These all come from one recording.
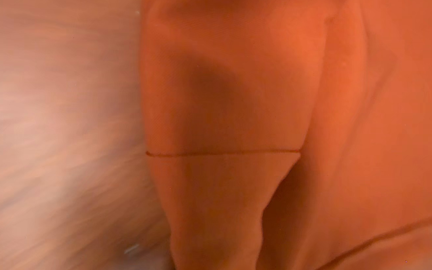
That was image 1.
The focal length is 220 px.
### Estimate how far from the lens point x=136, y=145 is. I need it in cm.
9.8

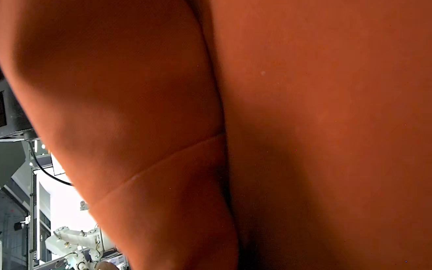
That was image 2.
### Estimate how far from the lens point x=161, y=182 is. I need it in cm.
7.1

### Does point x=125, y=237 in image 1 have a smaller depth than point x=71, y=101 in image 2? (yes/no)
No.

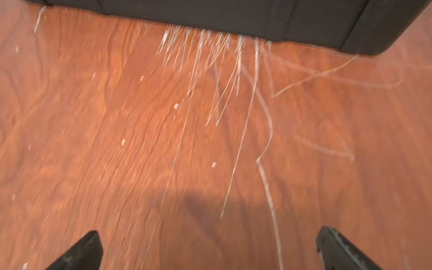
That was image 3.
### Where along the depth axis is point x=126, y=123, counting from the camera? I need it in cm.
16.7

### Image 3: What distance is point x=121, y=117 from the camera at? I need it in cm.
16.9

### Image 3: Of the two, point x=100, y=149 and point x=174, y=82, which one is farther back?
point x=174, y=82

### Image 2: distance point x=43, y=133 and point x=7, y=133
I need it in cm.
30.5

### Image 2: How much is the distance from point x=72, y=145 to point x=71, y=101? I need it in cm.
1.3

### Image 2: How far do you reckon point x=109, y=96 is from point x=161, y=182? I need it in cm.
2.9

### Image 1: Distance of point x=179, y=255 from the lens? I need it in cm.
8.1

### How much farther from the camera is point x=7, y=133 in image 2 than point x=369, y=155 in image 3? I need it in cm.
12.4

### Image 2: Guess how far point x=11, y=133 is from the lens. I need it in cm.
28.2

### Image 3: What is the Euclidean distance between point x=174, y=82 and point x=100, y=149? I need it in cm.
7.4

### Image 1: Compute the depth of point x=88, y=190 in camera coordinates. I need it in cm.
9.4

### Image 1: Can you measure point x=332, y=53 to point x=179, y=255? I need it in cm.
11.7

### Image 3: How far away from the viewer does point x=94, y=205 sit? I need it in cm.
14.0

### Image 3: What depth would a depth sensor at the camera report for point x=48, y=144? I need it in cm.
15.9

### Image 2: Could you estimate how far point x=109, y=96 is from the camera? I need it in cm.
6.2

